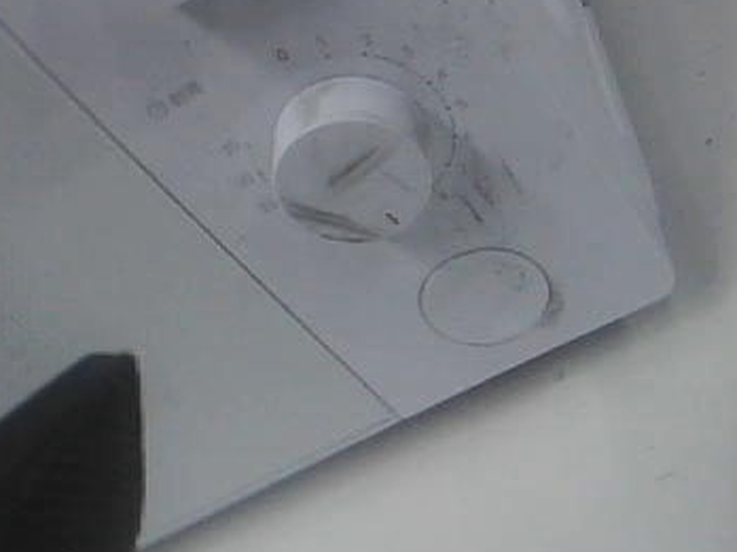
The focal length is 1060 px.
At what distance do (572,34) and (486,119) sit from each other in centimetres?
8.7

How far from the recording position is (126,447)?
0.386 ft

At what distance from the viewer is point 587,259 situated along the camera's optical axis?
0.907 feet

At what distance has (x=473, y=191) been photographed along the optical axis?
260 millimetres

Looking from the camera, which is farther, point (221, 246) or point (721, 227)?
point (721, 227)

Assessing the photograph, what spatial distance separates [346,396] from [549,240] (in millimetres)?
79

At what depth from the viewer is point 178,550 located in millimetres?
370

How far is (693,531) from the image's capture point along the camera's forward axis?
0.851 ft

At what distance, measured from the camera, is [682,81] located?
0.372m

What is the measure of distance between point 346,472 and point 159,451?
0.058 m

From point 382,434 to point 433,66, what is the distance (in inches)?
5.79

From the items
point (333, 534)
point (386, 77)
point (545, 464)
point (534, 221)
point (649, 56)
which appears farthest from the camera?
point (649, 56)

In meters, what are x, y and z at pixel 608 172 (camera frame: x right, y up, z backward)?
(0.060, 0.026, -0.259)

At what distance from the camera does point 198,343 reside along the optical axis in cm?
29.7

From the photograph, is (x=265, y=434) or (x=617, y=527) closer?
(x=617, y=527)

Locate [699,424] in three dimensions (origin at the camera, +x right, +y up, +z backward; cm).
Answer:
(8.6, -3.8, -27.7)

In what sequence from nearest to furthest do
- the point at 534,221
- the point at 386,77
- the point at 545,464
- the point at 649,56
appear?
the point at 386,77 < the point at 534,221 < the point at 545,464 < the point at 649,56

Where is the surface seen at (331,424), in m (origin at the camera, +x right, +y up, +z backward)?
(-0.010, -0.043, -0.319)

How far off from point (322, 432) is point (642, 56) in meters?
0.191

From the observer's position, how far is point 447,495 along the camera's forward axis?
315 millimetres

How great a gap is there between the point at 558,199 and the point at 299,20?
0.081 m

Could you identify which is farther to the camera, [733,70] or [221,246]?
[733,70]

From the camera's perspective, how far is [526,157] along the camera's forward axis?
0.254 metres
